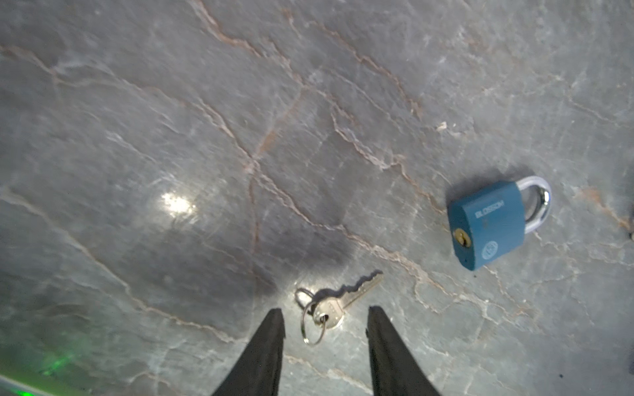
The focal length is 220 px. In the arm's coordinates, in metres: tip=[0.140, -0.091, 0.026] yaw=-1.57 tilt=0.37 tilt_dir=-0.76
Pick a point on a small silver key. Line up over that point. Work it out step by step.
Small silver key: at (337, 301)
Where the gripper would land: (308, 292)
Error right in the picture ≈ 0.016 m
Error up in the picture ≈ -0.007 m
Picture right, in the arm's axes = (cos(yaw), sin(yaw)) = (cos(-1.57), sin(-1.57)) = (0.001, -1.000)
Picture up, in the arm's axes = (-sin(yaw), cos(yaw)) = (1.000, 0.001)
Move = error right × picture right + error up × picture up = 0.016 × (0.001, -1.000) + (-0.007) × (1.000, 0.001) = (-0.007, -0.016) m
New position = tip + move = (0.140, -0.091) + (-0.007, -0.016) = (0.133, -0.107) m
Length of the move = √((-0.007)² + (-0.016)²) = 0.017 m
Lined up before moving (within 0.02 m)? 0.017 < 0.02, so yes
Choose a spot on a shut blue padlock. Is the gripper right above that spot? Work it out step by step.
Shut blue padlock: at (490, 223)
Where the gripper would land: (308, 292)
Error right in the picture ≈ 0.093 m
Error up in the picture ≈ 0.032 m
Picture right, in the arm's axes = (cos(yaw), sin(yaw)) = (cos(-1.57), sin(-1.57)) = (0.001, -1.000)
Picture up, in the arm's axes = (-sin(yaw), cos(yaw)) = (1.000, 0.001)
Move = error right × picture right + error up × picture up = 0.093 × (0.001, -1.000) + 0.032 × (1.000, 0.001) = (0.032, -0.093) m
New position = tip + move = (0.140, -0.091) + (0.032, -0.093) = (0.172, -0.184) m
Length of the move = √(0.032² + (-0.093)²) = 0.098 m
Lined up (within 0.02 m)? 0.098 ≥ 0.02, so no
